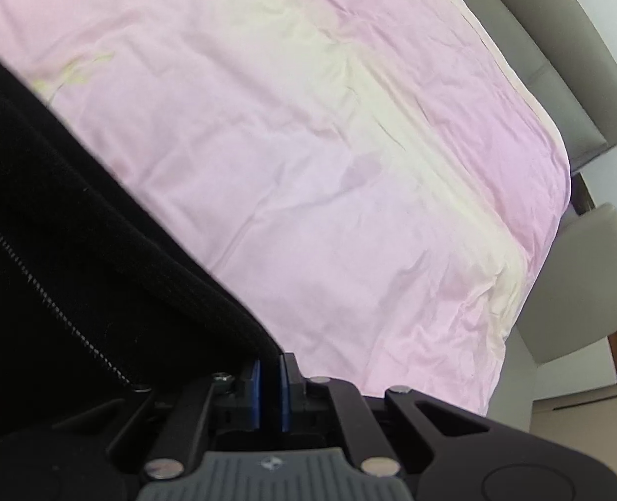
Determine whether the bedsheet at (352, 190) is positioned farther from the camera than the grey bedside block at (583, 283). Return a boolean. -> false
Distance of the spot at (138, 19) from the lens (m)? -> 0.301 m
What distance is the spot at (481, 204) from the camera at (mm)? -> 544 mm
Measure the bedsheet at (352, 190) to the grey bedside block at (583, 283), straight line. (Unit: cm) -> 79.3 cm
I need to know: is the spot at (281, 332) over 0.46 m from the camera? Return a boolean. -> false
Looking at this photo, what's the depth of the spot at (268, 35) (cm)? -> 40.7 cm
